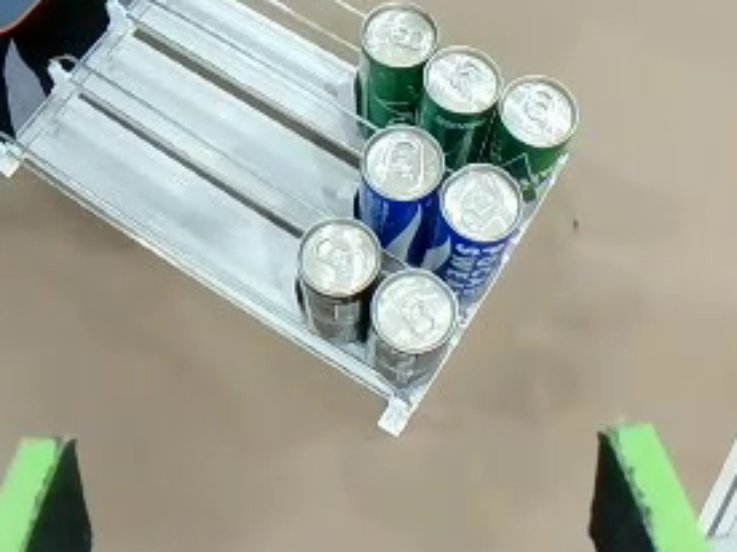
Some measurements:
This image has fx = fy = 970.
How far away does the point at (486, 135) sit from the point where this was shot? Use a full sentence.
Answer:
Looking through the camera, the point at (486, 135) is about 638 millimetres away.
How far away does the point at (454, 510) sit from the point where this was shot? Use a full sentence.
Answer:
Looking through the camera, the point at (454, 510) is about 664 millimetres away.
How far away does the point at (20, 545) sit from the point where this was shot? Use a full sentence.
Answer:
Looking through the camera, the point at (20, 545) is about 119 millimetres away.
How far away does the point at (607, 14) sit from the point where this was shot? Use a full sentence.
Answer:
Looking through the camera, the point at (607, 14) is about 796 millimetres away.
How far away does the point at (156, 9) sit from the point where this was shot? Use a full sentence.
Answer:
Looking through the camera, the point at (156, 9) is about 772 millimetres away.
